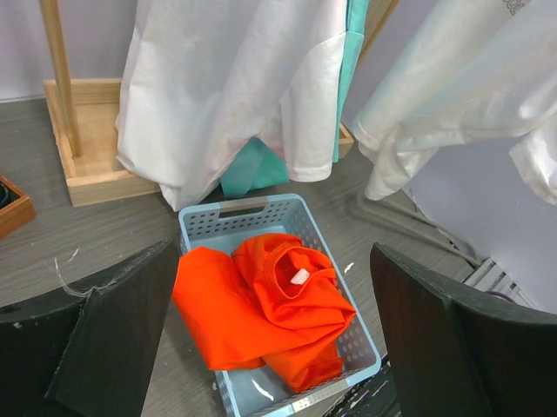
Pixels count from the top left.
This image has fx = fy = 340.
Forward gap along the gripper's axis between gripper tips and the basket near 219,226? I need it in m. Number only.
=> 0.247
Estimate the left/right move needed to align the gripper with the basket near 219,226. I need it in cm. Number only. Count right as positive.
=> -9.4
